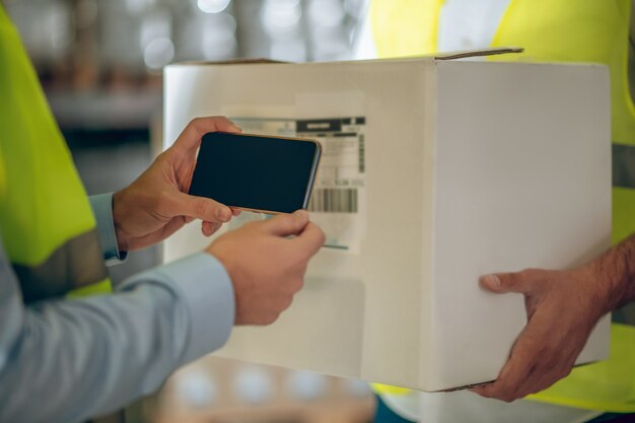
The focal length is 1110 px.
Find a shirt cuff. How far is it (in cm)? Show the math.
Location: (203, 300)
Edges: (192, 255), (215, 349)
Size in the image = √((215 - 192)² + (349 - 255)²) = 97 px
Actual size ≈ 10.5 cm
Depth = focal length · actual size / size in the image = 1110 · 10.5 / 97 = 120.2 cm
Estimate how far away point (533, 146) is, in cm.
146.3
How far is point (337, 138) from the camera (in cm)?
144.2
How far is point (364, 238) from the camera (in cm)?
144.1
